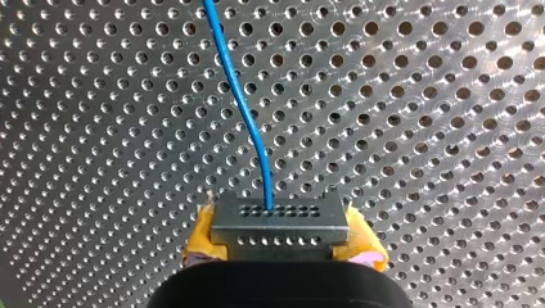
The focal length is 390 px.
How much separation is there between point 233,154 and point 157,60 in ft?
0.291

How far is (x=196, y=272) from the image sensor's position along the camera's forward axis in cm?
8.2

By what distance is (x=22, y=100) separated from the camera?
1.070ft

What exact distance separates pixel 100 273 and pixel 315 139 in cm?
28.2

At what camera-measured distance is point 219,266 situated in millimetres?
83

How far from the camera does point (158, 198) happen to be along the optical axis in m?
0.344

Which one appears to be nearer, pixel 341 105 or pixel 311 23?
pixel 311 23

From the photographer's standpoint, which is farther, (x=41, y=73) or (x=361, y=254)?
(x=41, y=73)

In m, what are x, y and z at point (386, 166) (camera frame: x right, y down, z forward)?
(0.082, 0.001, 0.284)

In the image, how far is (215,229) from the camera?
115 millimetres

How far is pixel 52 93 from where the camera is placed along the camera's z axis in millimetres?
313

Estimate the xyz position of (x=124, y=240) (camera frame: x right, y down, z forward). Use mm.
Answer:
(-148, 75, 382)

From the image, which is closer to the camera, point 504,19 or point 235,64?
point 504,19

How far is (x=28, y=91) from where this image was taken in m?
0.321

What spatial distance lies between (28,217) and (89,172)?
0.108 m

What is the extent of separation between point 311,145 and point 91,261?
0.888 feet

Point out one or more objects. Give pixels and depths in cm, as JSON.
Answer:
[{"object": "perforated table", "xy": [417, 128], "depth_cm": 26.6}]

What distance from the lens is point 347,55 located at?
0.252 meters
